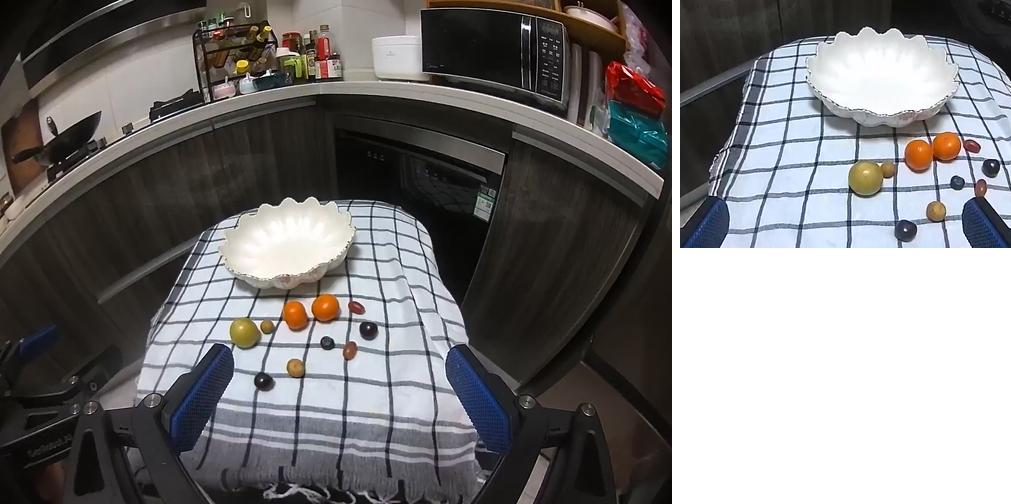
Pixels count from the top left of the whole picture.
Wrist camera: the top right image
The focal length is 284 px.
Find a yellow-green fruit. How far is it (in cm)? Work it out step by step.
Pixel: (866, 178)
Edge pixels: (847, 178), (883, 178)
Size in pixels = 883 − 847 = 36 px
Actual size ≈ 4.7 cm
Distance = focal length × actual size / size in pixels = 284 × 4.7 / 36 = 37.1 cm
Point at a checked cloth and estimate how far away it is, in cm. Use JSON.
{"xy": [803, 247], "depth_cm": 32.2}
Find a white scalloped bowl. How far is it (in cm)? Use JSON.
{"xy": [881, 77], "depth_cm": 58.6}
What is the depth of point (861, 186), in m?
0.367
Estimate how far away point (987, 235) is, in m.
0.085
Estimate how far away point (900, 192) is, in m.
0.388
